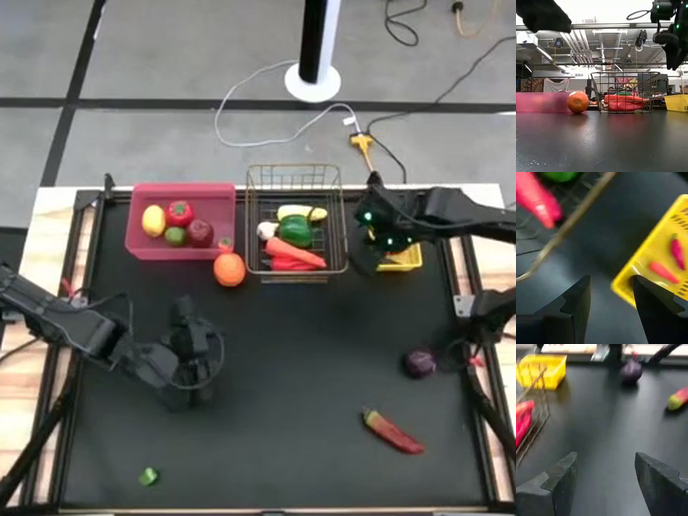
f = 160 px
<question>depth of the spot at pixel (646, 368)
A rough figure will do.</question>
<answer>54 cm</answer>
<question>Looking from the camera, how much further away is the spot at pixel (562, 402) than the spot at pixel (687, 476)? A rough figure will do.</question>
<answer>16 cm</answer>
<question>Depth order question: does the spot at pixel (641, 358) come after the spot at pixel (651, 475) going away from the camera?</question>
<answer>yes</answer>
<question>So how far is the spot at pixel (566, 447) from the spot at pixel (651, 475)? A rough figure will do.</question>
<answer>27 cm</answer>
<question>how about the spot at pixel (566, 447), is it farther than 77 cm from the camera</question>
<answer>no</answer>
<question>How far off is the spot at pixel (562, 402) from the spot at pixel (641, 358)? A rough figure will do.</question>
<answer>33 cm</answer>
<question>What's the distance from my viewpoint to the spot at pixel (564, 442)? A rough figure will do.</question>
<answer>34 cm</answer>
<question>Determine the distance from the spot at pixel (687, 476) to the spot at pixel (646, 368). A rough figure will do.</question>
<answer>39 cm</answer>
